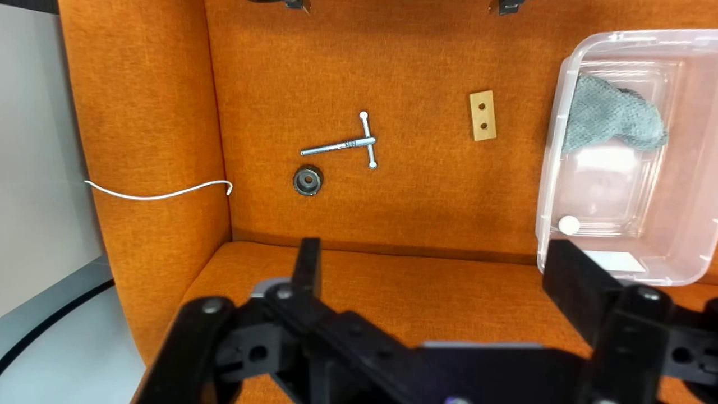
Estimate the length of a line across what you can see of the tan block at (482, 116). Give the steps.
Physical size: about 9.0 cm
Endpoints: (480, 92), (485, 140)
Size in pixels = sqrt((485 - 480)^2 + (140 - 92)^2) = 48 px
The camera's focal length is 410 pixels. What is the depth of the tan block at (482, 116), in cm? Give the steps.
Depth = focal length * physical size / size in pixels = 410 * 9.0 / 48 = 76.9 cm
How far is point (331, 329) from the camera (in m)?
0.092
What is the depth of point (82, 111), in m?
0.703
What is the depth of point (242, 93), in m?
0.818
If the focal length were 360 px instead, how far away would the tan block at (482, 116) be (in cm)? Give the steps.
Depth = focal length * physical size / size in pixels = 360 * 9.0 / 48 = 67.5 cm
